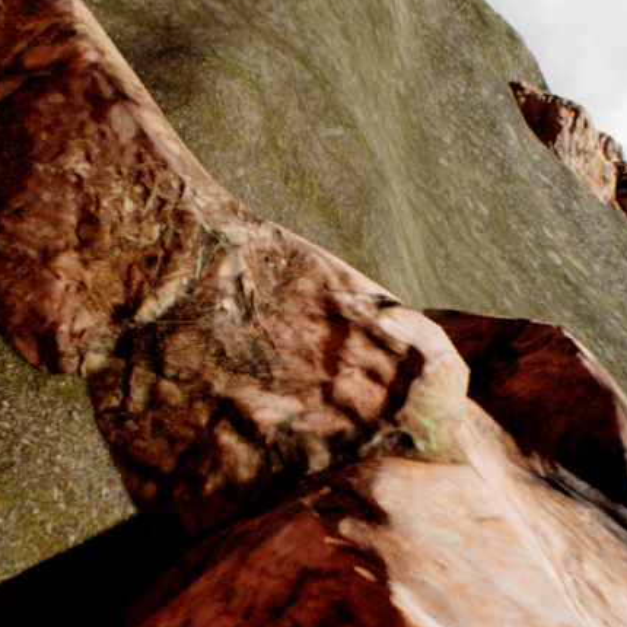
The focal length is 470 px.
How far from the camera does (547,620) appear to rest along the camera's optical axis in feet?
11.5

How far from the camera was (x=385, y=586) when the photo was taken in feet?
10.6

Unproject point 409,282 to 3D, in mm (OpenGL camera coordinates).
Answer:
(2497, 813, -12777)

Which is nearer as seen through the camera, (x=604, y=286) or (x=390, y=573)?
(x=390, y=573)

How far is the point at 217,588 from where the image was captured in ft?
11.7

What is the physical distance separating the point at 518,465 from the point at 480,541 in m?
5.30

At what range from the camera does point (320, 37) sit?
15602 millimetres

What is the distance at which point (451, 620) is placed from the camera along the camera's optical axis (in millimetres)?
3313

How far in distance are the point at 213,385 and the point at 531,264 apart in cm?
2494

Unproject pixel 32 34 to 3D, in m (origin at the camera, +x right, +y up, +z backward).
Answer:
(-4.44, 4.40, -7.12)

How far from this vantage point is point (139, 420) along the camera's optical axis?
17.2 feet

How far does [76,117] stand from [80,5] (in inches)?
132

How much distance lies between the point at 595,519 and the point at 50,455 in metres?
8.61

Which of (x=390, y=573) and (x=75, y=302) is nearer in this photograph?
(x=390, y=573)

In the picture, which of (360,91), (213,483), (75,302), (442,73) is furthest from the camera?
(442,73)

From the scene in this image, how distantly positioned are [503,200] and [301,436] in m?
29.5

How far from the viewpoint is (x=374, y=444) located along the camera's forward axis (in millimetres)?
5888

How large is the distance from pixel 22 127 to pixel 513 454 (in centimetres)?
991

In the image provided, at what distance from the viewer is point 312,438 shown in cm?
563

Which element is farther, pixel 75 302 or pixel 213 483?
pixel 75 302

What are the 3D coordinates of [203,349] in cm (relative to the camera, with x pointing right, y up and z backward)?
(-141, -46, -580)

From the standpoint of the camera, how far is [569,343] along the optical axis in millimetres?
10627

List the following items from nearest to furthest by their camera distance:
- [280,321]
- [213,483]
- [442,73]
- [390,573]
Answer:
[390,573] → [213,483] → [280,321] → [442,73]
